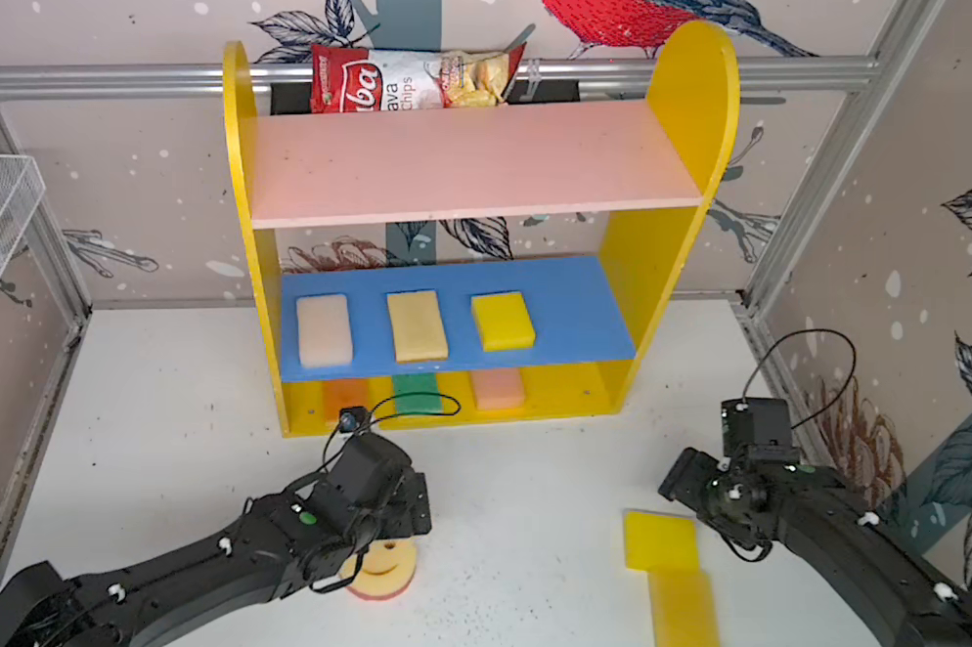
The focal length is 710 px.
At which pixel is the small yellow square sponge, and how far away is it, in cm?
(504, 320), 99.7 cm
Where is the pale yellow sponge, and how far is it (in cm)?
(419, 332), 98.0 cm
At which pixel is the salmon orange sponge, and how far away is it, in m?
(496, 389), 1.067 m
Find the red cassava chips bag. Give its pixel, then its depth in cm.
(343, 78), 87.9 cm
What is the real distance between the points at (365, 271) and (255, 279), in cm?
44.0
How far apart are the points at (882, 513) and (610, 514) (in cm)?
37.1
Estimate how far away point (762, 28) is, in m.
0.925
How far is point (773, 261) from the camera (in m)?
1.192
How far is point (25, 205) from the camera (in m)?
0.946
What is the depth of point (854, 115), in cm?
98.7
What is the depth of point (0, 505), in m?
1.041
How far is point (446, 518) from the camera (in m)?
0.974
